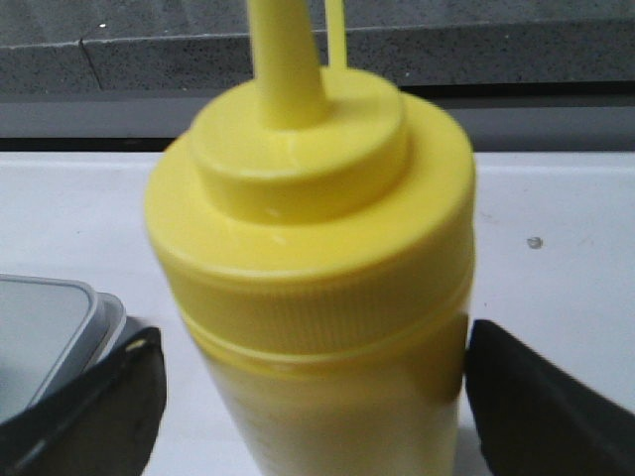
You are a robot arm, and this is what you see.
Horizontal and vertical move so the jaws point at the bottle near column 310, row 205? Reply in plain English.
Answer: Slide 0.3 cm to the left and 4.9 cm up.
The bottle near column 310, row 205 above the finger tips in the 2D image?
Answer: Yes.
